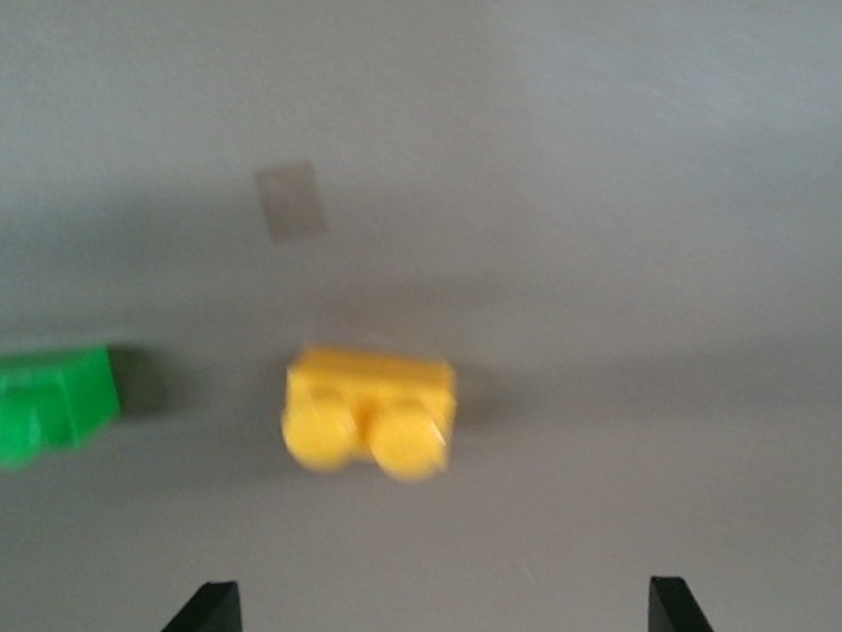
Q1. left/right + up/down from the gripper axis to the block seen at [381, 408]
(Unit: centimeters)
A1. left: 3.2 cm, up: 2.3 cm

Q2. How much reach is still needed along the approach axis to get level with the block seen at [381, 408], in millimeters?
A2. 106 mm

